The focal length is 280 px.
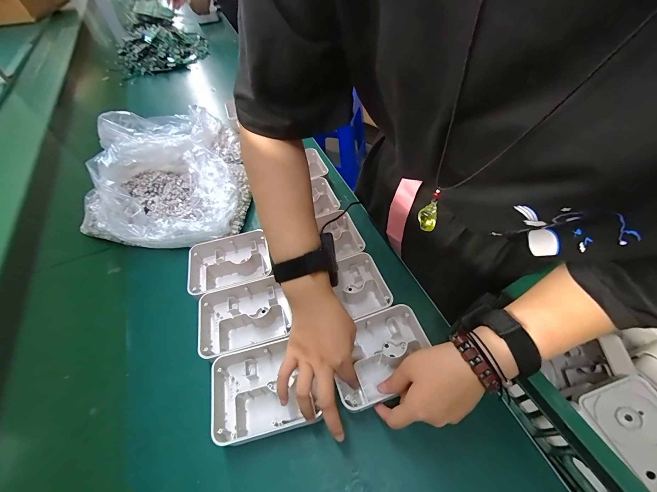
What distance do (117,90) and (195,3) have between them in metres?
0.545

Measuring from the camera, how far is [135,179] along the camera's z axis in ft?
1.911

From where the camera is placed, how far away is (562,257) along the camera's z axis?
23.0 cm

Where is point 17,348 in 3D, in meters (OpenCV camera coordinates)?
(-0.524, 0.172, 0.480)

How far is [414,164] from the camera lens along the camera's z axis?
281 millimetres

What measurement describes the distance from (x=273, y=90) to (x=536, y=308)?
0.999ft

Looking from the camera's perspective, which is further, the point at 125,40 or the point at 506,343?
the point at 125,40

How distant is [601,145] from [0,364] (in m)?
0.784

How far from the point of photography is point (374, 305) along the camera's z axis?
428mm

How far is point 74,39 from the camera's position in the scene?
4.049ft

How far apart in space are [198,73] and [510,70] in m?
1.125

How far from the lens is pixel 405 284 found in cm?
45.6

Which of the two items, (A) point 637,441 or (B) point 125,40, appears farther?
(B) point 125,40

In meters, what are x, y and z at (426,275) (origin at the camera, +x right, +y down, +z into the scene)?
(0.157, 0.047, 0.454)

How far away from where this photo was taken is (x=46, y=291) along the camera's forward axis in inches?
20.37

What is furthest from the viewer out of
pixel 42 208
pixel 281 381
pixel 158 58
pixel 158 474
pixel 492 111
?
pixel 158 58

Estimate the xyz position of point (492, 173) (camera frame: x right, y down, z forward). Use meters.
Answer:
(0.120, -0.053, 0.209)

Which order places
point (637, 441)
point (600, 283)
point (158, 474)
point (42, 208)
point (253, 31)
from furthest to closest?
point (42, 208)
point (637, 441)
point (158, 474)
point (600, 283)
point (253, 31)

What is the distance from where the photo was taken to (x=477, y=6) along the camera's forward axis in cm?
15.1

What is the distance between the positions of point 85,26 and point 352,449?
1983 millimetres

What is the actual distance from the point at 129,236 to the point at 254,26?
15.55 inches

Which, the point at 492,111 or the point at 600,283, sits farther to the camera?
the point at 600,283

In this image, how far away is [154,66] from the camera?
939 mm
